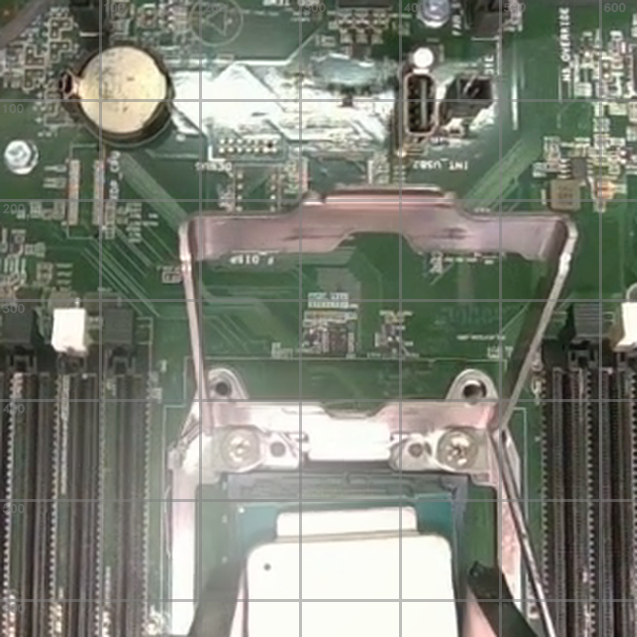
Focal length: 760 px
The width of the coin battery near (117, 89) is 2.5 cm.
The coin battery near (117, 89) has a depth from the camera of 16.9 cm.
